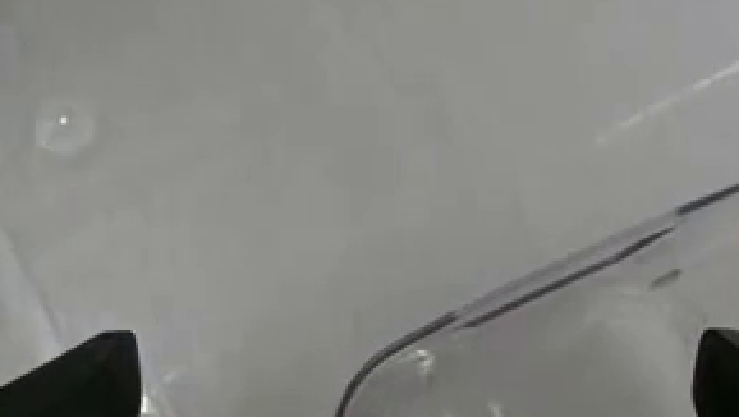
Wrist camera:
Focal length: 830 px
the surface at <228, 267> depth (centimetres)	32.1
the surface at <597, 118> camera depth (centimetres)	35.1
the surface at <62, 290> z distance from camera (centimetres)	31.3
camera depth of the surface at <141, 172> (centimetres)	32.7
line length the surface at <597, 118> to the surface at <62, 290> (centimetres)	22.7
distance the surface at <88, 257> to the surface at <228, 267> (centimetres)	5.4
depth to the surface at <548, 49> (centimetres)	35.7
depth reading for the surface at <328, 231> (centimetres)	32.8
